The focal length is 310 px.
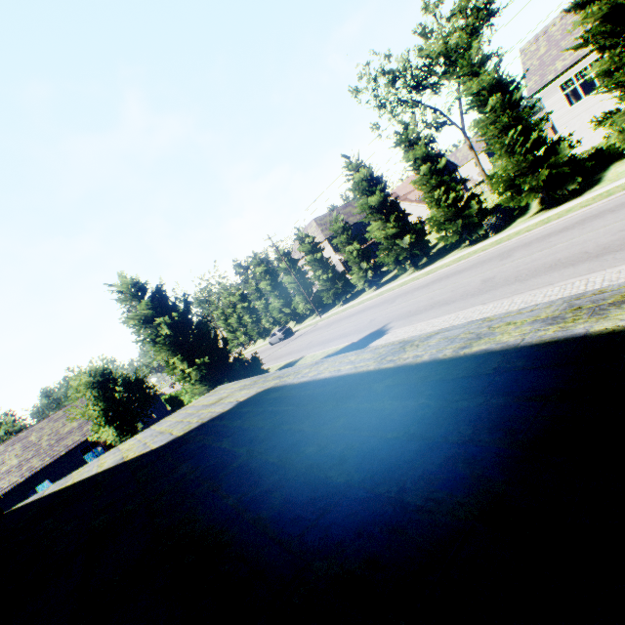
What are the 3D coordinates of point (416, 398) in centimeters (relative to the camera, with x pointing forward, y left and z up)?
(209, -69, -58)

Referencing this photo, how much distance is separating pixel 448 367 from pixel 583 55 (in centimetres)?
3325

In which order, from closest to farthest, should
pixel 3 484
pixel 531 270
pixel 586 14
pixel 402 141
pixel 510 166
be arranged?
pixel 531 270, pixel 586 14, pixel 510 166, pixel 402 141, pixel 3 484

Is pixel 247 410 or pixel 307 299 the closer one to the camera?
pixel 247 410

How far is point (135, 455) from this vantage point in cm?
470

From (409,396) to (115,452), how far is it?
627 cm

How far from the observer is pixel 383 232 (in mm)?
27719

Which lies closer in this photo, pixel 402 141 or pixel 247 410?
pixel 247 410

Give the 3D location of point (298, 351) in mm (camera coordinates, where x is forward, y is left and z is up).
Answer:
(27312, 1238, -3371)

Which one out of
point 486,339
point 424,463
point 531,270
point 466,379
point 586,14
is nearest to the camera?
point 424,463

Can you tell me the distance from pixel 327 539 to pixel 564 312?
8.37 feet

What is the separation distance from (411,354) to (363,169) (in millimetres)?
28219

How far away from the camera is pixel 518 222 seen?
22.4 m

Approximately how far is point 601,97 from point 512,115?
10983mm

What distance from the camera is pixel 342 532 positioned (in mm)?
1135

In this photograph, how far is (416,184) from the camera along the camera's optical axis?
79.3 feet

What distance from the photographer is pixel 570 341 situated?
1.92m

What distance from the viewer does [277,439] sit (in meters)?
2.50

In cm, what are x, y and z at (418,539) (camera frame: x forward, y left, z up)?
(96, -33, -70)

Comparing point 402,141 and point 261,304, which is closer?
point 402,141

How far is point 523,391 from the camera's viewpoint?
5.16 ft

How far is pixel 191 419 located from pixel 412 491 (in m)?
5.63

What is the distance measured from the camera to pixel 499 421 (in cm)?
140
